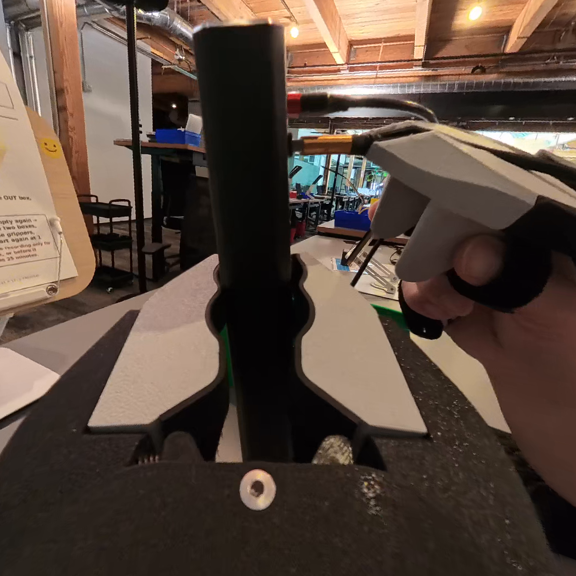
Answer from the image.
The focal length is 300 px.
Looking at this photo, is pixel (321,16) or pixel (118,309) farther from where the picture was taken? Pixel (321,16).
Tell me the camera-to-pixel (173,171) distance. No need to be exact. 2.8 m.
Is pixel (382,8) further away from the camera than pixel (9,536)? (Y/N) Y.
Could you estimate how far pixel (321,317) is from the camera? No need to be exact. 0.1 m.
